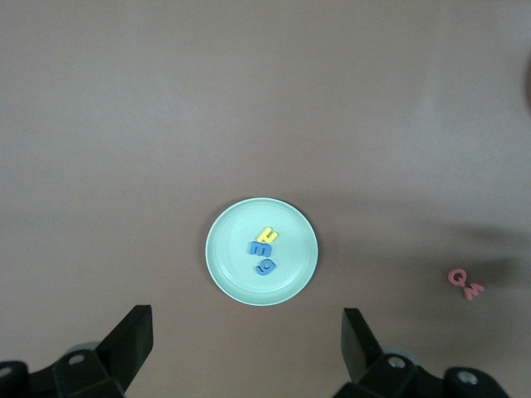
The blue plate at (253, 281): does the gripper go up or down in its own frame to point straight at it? down
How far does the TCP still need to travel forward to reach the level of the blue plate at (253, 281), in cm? about 43 centimetres
